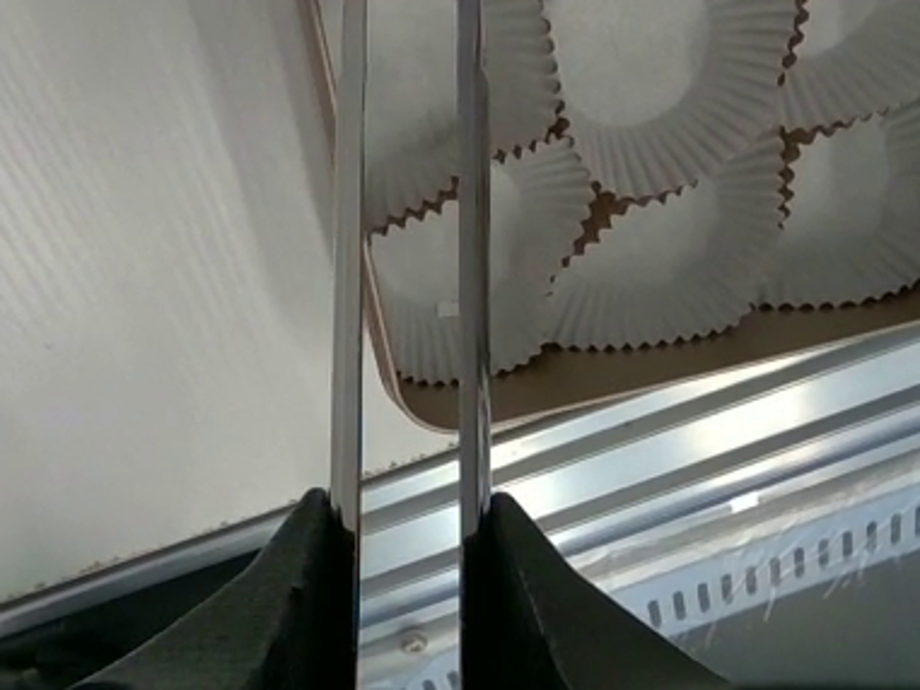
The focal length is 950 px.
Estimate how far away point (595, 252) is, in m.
0.280
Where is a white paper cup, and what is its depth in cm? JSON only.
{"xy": [672, 27], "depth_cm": 26.5}
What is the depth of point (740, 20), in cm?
26.0
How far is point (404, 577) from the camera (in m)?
0.365
